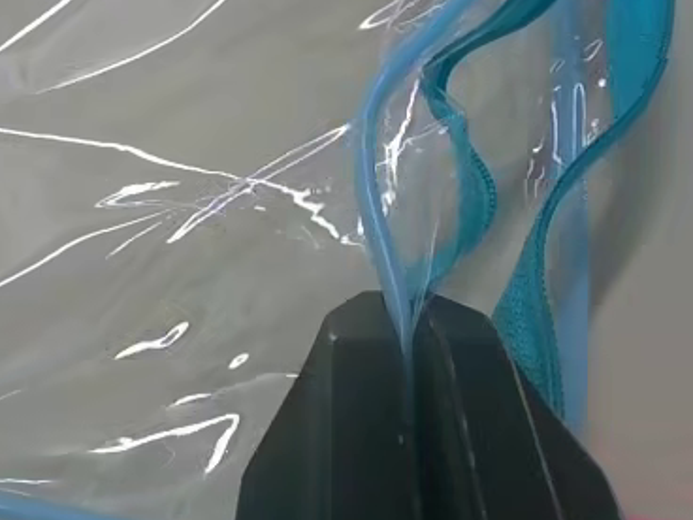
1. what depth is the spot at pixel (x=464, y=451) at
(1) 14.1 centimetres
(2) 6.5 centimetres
(2)
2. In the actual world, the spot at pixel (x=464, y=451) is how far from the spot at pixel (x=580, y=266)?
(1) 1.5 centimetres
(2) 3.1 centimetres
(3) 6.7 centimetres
(3)
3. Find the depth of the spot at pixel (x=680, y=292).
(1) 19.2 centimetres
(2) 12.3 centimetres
(2)
